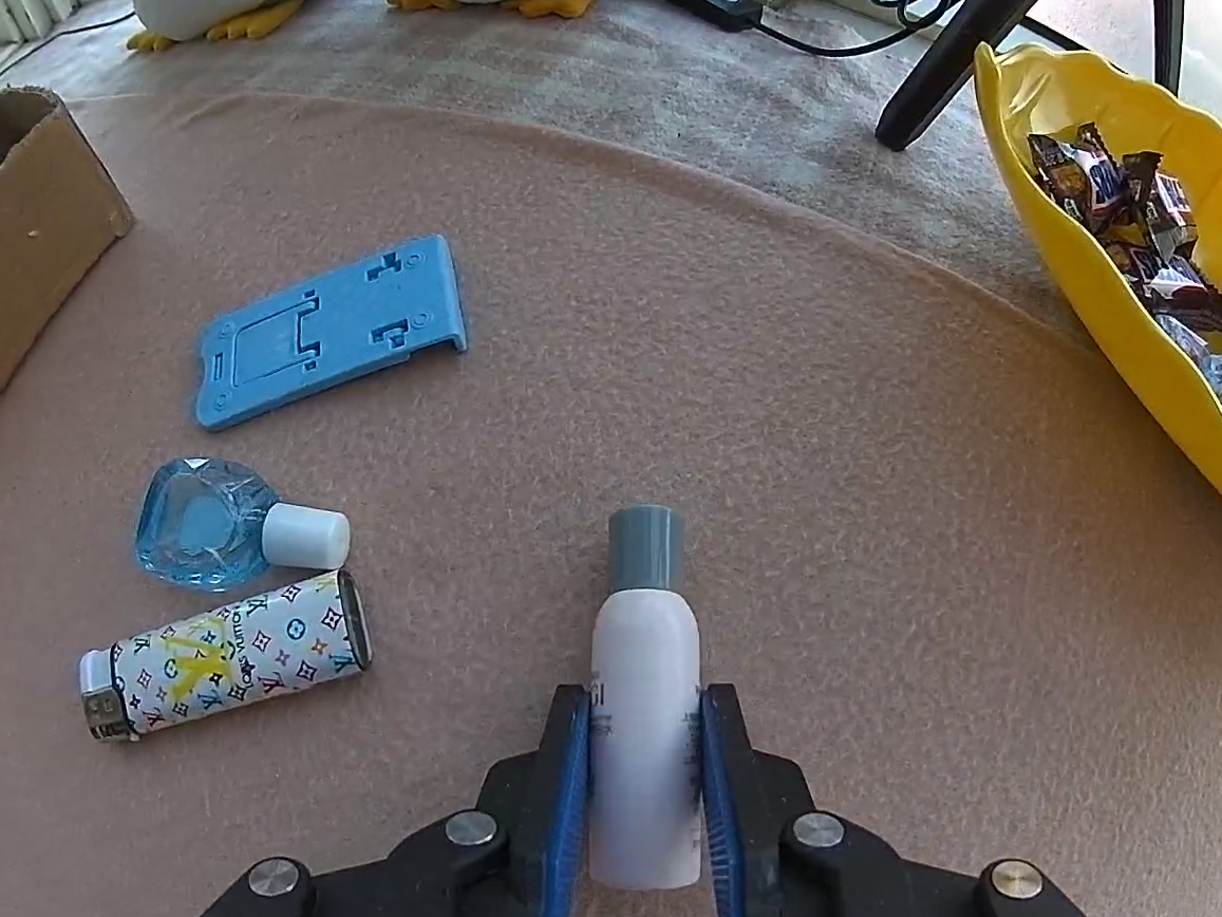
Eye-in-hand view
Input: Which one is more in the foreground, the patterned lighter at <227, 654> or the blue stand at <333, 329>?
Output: the patterned lighter
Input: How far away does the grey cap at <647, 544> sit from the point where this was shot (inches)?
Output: 5.1 in
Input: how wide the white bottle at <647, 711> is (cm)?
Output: 2.0 cm
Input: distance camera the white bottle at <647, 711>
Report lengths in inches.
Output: 4.4 in
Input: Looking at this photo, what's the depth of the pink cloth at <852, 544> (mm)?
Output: 145 mm
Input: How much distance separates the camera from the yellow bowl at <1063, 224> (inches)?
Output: 4.8 in
